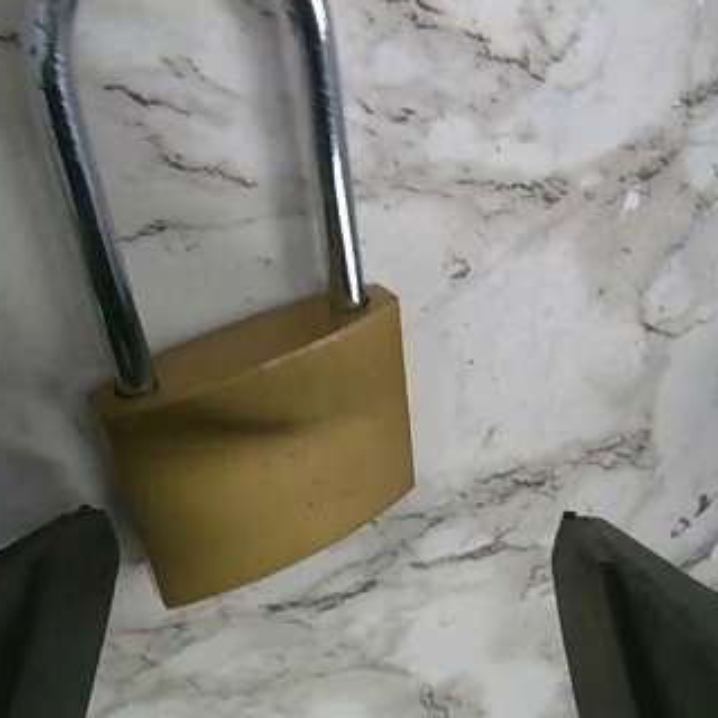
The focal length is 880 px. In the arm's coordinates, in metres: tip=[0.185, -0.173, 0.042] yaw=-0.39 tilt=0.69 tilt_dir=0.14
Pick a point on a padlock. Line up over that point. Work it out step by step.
Padlock: at (259, 436)
Spot straight below the gripper: (287, 492)
Gap right in the picture ~ -0.004 m
Gap up in the picture ~ 0.013 m
Picture right, in the arm's axes = (cos(yaw), sin(yaw)) = (cos(-0.39), sin(-0.39)) = (0.925, -0.380)
Picture up, in the arm's axes = (-sin(yaw), cos(yaw)) = (0.380, 0.925)
Move = gap right * picture right + gap up * picture up = -0.004 * (0.925, -0.380) + 0.013 * (0.380, 0.925) = (0.001, 0.014) m
Target = tip + move = (0.185, -0.173) + (0.001, 0.014) = (0.186, -0.159) m
Length of the move = sqrt(0.001**2 + 0.014**2) = 0.014 m
Lined up already (within 0.02 m)? 0.014 < 0.02, so yes
